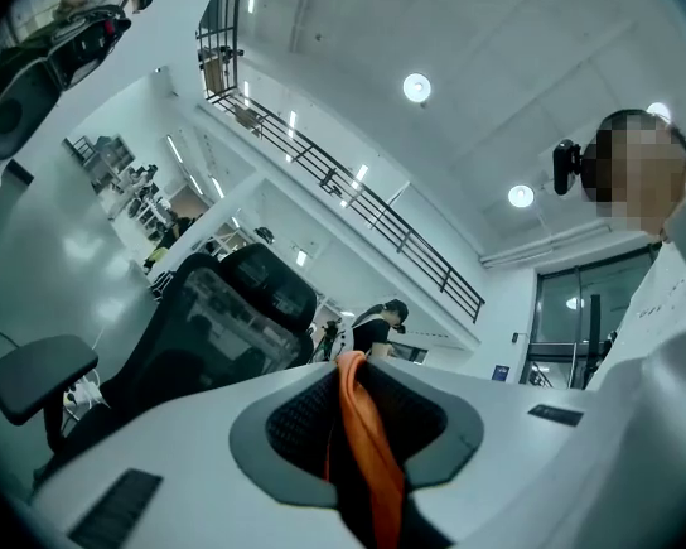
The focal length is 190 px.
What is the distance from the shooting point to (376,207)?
343.6cm

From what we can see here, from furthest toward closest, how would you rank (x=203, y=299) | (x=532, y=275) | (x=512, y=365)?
1. (x=532, y=275)
2. (x=512, y=365)
3. (x=203, y=299)

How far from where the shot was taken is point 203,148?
128.14 inches

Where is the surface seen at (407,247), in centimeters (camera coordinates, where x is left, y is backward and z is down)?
(-122.5, -344.5, -49.3)

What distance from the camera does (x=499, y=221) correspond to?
13.492 feet

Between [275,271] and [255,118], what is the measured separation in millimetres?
4283

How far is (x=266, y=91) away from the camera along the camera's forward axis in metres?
4.018

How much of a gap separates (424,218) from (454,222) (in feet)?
2.921

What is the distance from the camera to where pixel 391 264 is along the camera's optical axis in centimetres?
311.3

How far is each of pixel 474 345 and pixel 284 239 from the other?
197.24 inches

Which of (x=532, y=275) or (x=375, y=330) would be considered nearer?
(x=375, y=330)

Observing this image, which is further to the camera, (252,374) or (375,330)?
(375,330)

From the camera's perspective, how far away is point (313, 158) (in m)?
3.326

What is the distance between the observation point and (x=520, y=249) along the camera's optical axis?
3177 mm

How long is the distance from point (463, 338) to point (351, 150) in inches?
207.46

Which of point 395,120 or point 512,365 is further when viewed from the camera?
point 395,120

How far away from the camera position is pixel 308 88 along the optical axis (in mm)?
3351

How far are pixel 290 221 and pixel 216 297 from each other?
3.526 meters

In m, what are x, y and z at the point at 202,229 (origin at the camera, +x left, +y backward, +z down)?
(1.925, -2.254, -0.583)

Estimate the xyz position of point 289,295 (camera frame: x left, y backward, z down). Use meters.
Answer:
(0.183, -0.645, 0.074)

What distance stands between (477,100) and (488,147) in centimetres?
105.1

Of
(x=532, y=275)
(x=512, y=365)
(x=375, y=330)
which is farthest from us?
(x=532, y=275)

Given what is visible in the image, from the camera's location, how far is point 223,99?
2677mm
